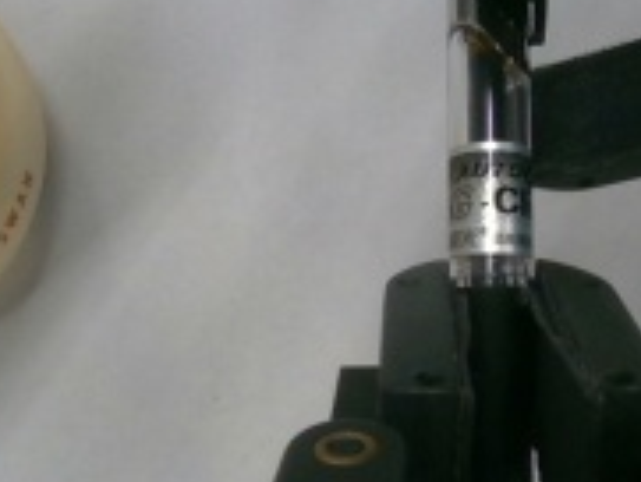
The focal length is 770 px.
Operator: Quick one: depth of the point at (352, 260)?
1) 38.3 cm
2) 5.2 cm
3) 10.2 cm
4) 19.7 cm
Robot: 4
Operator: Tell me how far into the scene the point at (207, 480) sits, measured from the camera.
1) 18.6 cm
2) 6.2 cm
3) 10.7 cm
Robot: 1
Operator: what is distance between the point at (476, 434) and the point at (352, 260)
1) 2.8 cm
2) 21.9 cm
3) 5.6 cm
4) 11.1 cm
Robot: 4
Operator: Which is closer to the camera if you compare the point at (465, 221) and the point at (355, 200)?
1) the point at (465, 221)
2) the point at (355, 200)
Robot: 1
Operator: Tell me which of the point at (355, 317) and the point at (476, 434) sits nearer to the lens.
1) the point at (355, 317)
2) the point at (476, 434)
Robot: 2
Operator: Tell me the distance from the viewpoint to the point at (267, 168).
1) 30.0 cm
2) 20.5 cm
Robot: 2
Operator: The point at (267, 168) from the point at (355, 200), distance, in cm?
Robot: 2.5 cm
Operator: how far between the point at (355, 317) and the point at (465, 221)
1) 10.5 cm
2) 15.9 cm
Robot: 1
